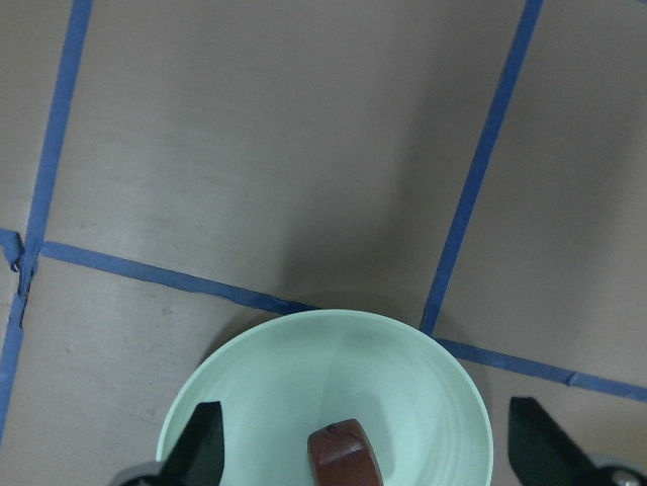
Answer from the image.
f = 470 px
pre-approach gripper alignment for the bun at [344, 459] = left by 0.3 cm, down by 6.8 cm
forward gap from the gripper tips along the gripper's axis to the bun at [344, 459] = 8.6 cm
